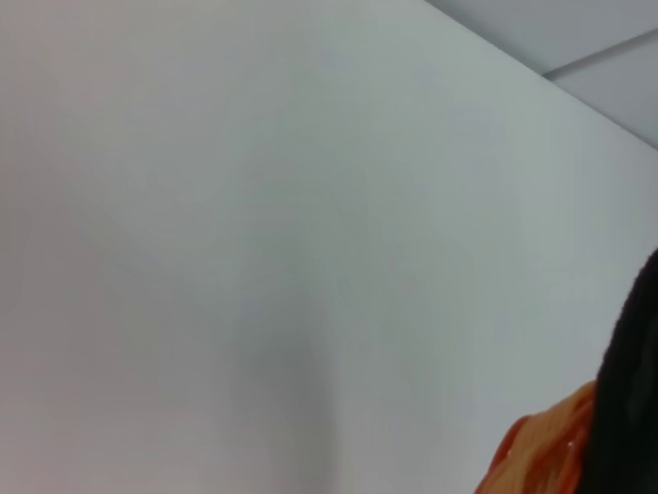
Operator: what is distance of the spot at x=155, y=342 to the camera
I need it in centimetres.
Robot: 28.9 cm
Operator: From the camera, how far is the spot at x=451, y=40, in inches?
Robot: 17.2 in
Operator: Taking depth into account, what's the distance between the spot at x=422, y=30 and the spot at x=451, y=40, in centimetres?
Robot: 2.4 cm
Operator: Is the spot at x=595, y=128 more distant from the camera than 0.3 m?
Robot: yes
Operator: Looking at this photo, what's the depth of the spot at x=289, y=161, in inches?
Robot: 13.7 in
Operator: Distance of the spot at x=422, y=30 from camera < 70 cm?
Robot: yes
